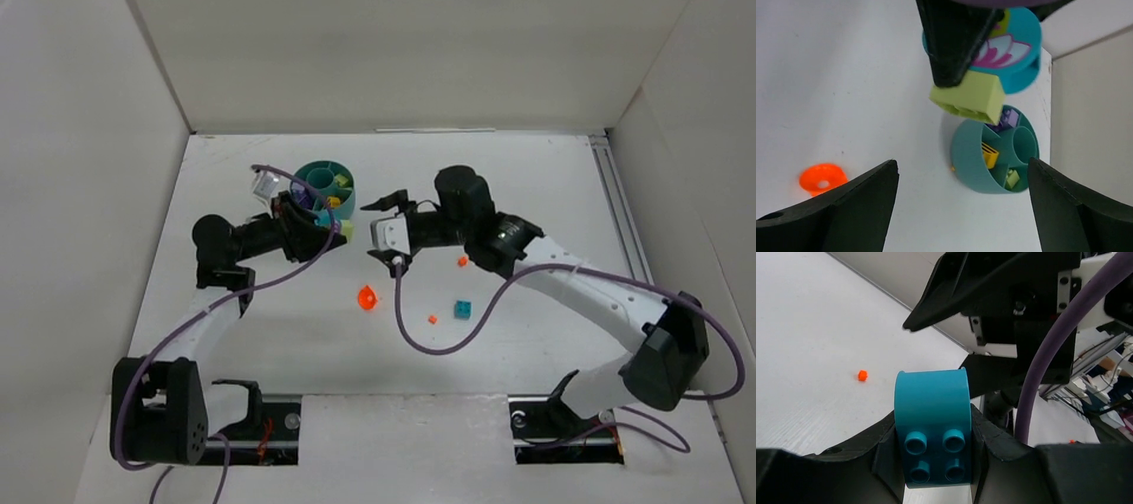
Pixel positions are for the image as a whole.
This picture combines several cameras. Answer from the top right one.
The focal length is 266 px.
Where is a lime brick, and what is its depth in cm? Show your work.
Position in the image: (968, 99)
Opposite edges: (943, 87), (1003, 102)
Size in pixels = √((1003 − 943)² + (102 − 87)²) = 62 px
Actual size ≈ 3.1 cm
Depth = focal length × actual size ÷ size in pixels = 266 × 3.1 ÷ 62 = 13.3 cm
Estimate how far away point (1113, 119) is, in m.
0.63
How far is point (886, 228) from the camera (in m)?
0.13
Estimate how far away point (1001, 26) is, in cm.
13.1
